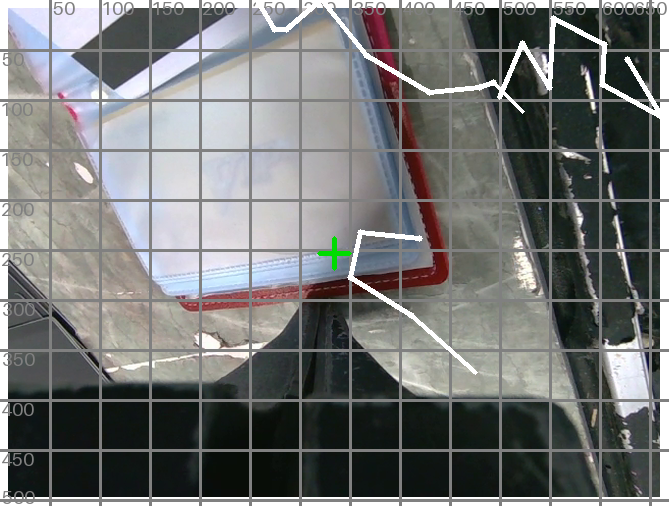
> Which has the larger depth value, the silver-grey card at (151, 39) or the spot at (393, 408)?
The silver-grey card at (151, 39)
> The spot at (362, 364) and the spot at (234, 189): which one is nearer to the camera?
The spot at (362, 364)
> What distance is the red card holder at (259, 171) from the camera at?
0.119m
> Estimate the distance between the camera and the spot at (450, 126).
0.109m
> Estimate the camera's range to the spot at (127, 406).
0.033m
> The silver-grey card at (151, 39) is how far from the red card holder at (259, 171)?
0.041m
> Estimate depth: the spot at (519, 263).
0.121m
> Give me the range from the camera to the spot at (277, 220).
0.124m
